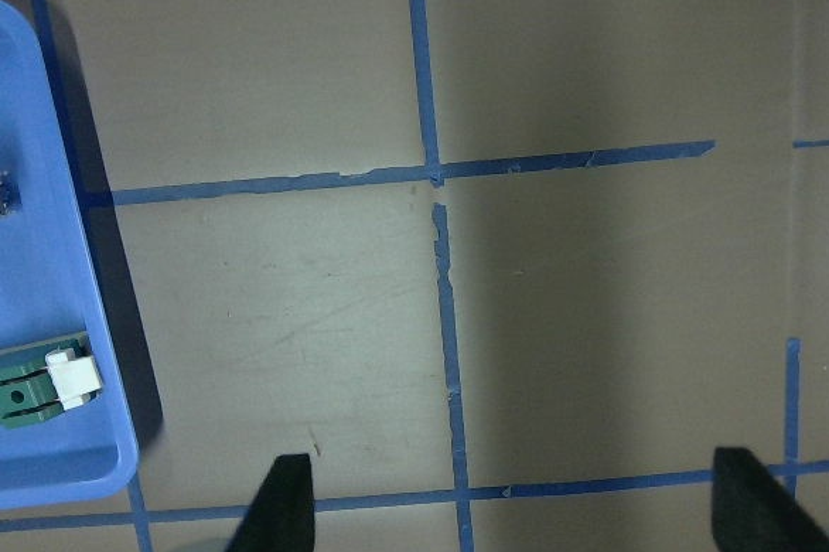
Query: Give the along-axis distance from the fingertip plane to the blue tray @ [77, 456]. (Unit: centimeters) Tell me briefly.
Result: That'd be 30.1 centimeters.
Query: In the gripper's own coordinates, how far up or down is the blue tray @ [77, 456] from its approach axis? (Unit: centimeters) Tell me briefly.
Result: It's 14.1 centimeters down in the gripper's frame.
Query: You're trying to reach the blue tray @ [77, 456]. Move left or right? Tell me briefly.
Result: From what I can see, left.
